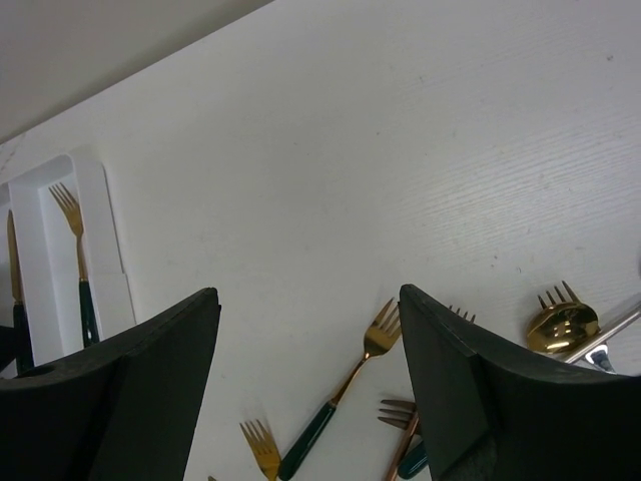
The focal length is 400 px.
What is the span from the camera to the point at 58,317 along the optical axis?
43.7cm

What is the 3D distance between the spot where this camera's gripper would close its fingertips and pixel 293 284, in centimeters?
20.5

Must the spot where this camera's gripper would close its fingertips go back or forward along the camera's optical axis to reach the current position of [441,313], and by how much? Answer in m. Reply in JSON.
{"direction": "back", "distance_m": 0.039}

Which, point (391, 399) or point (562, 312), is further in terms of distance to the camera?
point (391, 399)

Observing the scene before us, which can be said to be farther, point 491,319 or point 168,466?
point 491,319

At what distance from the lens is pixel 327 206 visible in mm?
346

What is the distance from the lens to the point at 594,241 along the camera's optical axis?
280 millimetres

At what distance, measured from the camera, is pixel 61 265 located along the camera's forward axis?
1.443 feet

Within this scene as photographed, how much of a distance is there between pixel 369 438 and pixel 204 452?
0.163 metres

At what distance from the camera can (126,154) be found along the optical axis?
42.3cm

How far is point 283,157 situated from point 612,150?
256 millimetres

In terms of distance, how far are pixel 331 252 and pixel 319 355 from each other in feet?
0.293

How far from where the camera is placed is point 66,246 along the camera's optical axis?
1.439 ft

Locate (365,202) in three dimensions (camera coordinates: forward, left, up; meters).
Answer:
(0.335, -0.036, 0.034)

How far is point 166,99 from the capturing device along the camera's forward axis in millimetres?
408

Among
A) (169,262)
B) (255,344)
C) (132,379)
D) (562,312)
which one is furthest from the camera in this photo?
(169,262)

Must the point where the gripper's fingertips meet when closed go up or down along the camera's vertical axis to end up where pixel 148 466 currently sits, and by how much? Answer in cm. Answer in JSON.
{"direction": "down", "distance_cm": 3.1}

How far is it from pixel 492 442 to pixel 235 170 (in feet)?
1.134

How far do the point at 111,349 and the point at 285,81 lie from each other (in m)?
0.327

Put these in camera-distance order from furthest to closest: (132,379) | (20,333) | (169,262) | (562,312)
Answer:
1. (20,333)
2. (169,262)
3. (562,312)
4. (132,379)

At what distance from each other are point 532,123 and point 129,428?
1.052 ft

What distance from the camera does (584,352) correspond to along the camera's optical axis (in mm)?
270

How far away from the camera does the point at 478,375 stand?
73 millimetres

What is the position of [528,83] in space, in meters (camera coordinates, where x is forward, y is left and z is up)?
(0.299, -0.157, 0.122)

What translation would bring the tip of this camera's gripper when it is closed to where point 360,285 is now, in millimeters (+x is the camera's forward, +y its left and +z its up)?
(184, -37, -16)

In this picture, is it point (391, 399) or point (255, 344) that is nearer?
point (391, 399)

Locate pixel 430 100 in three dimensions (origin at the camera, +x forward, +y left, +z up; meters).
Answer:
(0.322, -0.088, 0.117)
